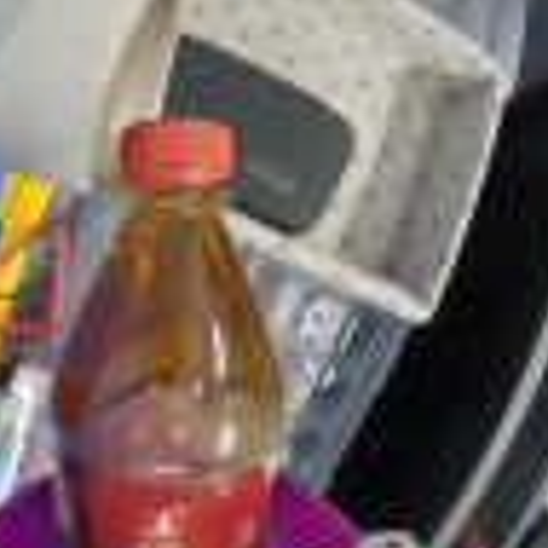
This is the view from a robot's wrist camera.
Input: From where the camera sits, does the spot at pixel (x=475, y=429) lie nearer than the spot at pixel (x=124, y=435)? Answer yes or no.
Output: no
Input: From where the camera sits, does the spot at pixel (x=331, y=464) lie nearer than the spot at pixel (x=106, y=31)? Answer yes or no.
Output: no
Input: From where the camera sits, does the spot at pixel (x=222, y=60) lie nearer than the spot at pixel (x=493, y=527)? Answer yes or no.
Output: yes
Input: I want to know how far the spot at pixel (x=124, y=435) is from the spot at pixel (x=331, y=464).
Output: It comes to 44.1 cm.
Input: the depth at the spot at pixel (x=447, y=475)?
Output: 41.2 cm or so.
